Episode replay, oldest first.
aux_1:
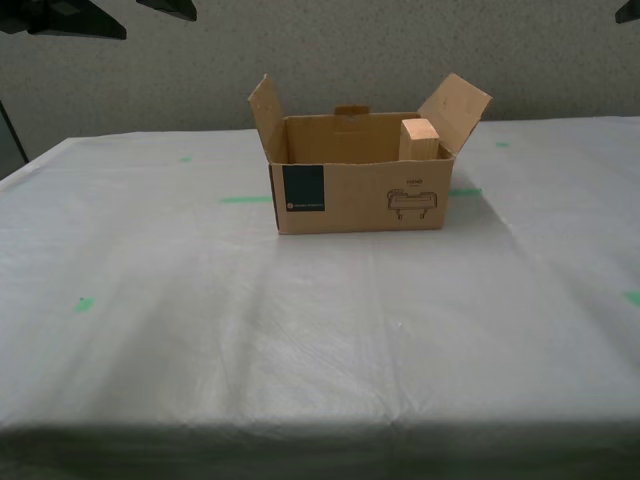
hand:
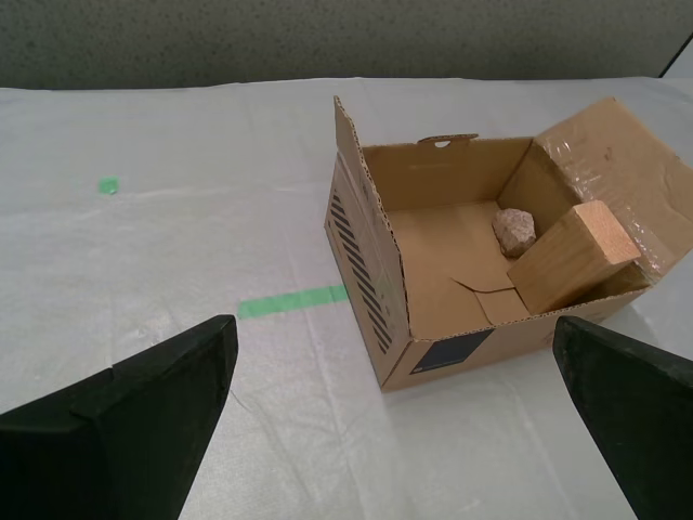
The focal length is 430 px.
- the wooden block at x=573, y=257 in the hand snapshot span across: 61 mm
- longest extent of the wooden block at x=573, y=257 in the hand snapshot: 112 mm
